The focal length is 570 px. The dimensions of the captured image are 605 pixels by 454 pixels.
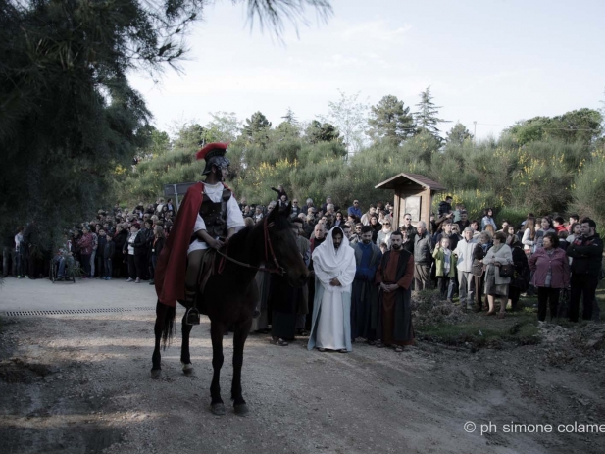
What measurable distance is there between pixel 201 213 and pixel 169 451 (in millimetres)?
2727

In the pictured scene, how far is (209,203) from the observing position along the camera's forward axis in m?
6.67

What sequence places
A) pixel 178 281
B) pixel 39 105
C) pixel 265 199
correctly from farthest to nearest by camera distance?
pixel 265 199 > pixel 178 281 > pixel 39 105

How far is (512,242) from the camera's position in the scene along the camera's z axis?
41.5ft

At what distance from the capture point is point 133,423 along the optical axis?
550cm

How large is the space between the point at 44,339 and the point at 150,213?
17.1 meters

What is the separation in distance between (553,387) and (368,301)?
3.27 meters

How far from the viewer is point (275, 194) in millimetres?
29872

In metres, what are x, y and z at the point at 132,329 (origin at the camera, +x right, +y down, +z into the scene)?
(-2.97, 1.80, 9.86)

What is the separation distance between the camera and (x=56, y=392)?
6424 millimetres

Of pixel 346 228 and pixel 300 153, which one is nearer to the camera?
pixel 346 228

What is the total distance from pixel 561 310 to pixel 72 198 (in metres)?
9.90

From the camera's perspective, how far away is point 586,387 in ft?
27.0

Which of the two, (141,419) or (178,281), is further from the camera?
(178,281)

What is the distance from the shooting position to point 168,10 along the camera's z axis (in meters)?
4.55

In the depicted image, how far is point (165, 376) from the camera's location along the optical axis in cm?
704

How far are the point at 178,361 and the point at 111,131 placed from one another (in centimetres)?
417

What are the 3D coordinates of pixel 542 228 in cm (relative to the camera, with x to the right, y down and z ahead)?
(590, 5, 1401)

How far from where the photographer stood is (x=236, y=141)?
4630 centimetres

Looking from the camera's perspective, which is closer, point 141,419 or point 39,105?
point 39,105

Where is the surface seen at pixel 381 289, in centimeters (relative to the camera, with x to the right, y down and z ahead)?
(141, 111, 1008)

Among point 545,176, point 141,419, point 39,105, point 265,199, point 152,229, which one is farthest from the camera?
point 265,199

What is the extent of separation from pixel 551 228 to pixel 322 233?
21.2 ft
